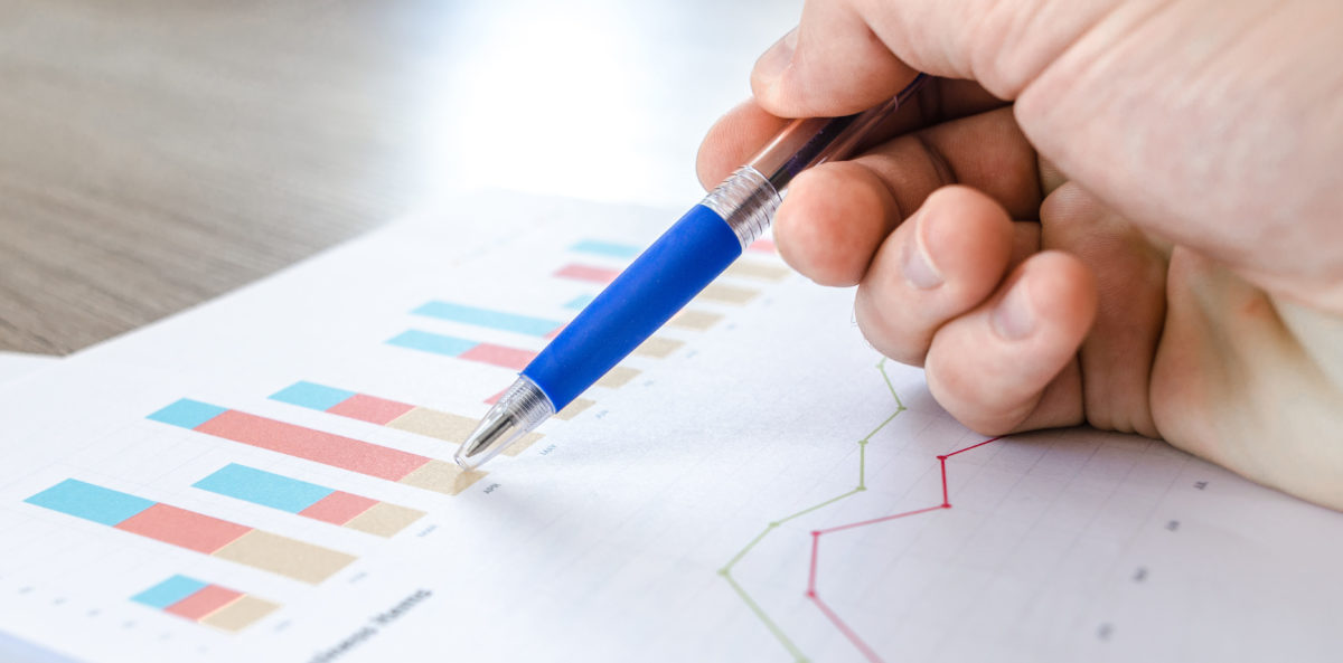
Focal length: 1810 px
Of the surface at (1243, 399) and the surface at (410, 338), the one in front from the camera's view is the surface at (1243, 399).
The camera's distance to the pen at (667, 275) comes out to 27.8 centimetres.
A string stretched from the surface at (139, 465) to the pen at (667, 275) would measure 8.6 centimetres.
